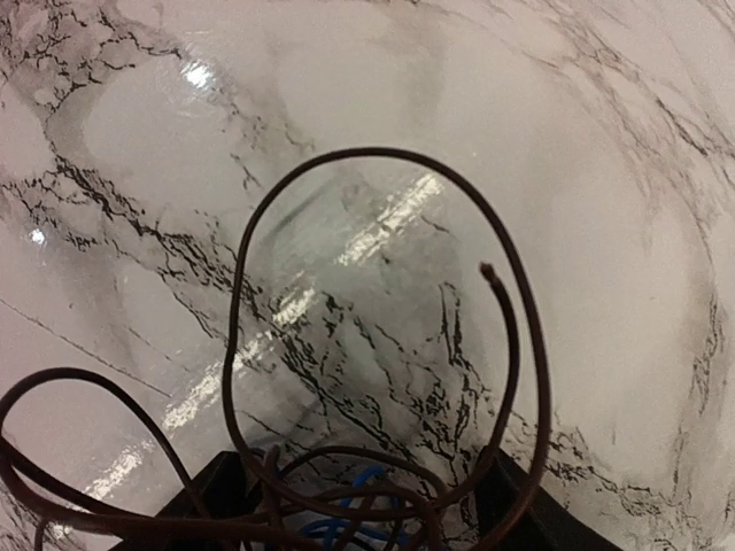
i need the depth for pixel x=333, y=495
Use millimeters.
92
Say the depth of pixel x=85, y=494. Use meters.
0.093
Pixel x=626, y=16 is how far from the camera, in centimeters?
10.7
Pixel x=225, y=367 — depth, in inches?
3.8
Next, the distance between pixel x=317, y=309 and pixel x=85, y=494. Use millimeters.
100
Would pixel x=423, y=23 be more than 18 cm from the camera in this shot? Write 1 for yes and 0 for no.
0
